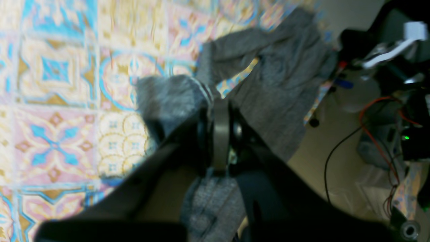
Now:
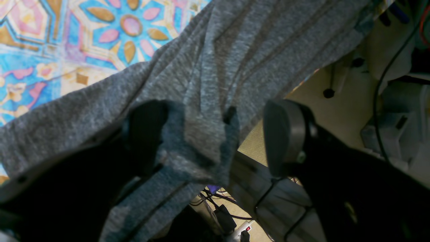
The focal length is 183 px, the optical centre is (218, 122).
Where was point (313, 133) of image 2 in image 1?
on the gripper
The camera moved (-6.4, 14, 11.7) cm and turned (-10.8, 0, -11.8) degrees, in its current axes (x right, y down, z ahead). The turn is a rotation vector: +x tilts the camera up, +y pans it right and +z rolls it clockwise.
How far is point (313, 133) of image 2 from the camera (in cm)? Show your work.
In image 1: it moves with the camera, so can't triangulate
Depth ≈ 7.2 cm
